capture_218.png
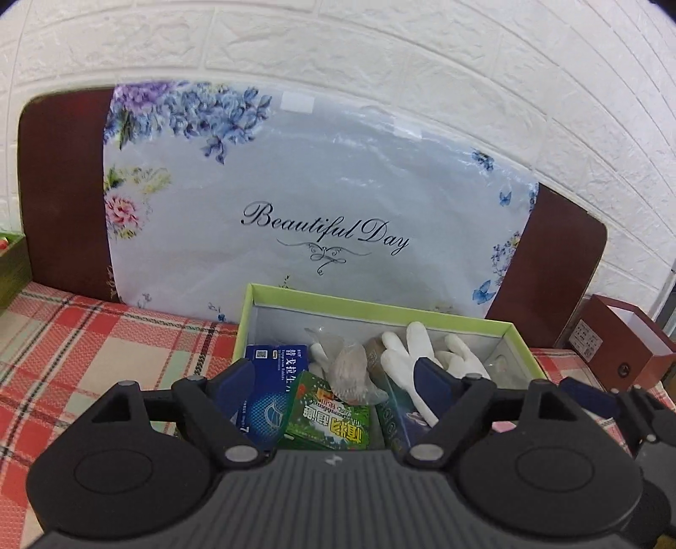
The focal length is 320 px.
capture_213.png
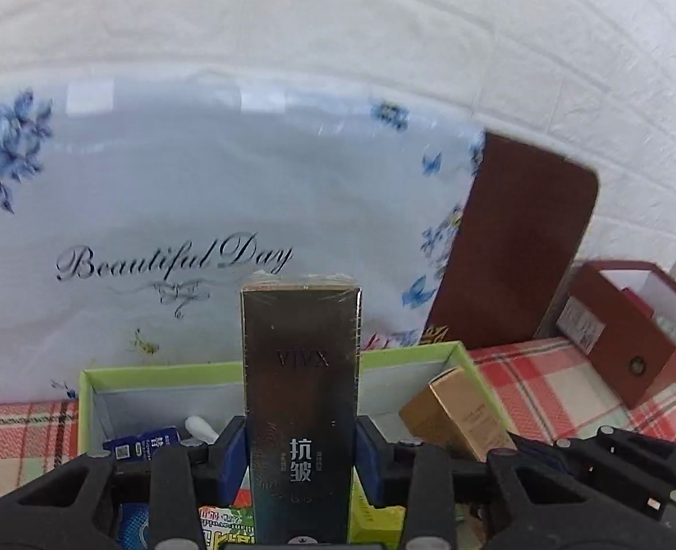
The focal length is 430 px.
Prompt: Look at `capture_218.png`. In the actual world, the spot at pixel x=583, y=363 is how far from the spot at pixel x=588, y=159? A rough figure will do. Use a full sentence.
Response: A string stretched from the spot at pixel x=583, y=363 to the spot at pixel x=588, y=159 would measure 35 cm.

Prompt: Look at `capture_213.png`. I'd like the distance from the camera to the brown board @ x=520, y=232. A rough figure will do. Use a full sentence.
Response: The distance from the camera to the brown board @ x=520, y=232 is 40 cm.

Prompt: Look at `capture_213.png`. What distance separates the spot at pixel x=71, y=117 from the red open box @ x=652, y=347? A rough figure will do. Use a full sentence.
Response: A string stretched from the spot at pixel x=71, y=117 to the red open box @ x=652, y=347 would measure 59 cm.

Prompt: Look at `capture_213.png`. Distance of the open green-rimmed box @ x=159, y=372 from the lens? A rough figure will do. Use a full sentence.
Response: The camera sees the open green-rimmed box @ x=159, y=372 at a depth of 24 cm.

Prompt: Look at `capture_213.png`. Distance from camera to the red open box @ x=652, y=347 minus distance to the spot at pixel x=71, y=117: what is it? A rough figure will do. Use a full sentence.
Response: The depth of the red open box @ x=652, y=347 minus the depth of the spot at pixel x=71, y=117 comes out to 20 cm.

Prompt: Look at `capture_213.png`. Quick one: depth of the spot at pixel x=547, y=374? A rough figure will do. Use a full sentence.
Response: The z-distance from the camera to the spot at pixel x=547, y=374 is 45 cm.

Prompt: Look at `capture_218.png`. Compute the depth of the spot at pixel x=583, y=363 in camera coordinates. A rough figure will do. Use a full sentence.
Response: Seen from the camera, the spot at pixel x=583, y=363 lies at a depth of 42 cm.

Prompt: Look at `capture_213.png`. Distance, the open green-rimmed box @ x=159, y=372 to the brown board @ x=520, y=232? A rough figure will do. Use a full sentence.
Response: The estimated distance from the brown board @ x=520, y=232 to the open green-rimmed box @ x=159, y=372 is 35 cm.

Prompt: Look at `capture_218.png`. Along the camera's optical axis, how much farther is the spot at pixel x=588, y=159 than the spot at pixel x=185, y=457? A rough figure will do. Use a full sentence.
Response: Seen from the camera, the spot at pixel x=588, y=159 lies further off than the spot at pixel x=185, y=457 by about 25 cm.

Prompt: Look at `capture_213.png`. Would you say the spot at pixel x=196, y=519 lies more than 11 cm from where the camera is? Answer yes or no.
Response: no

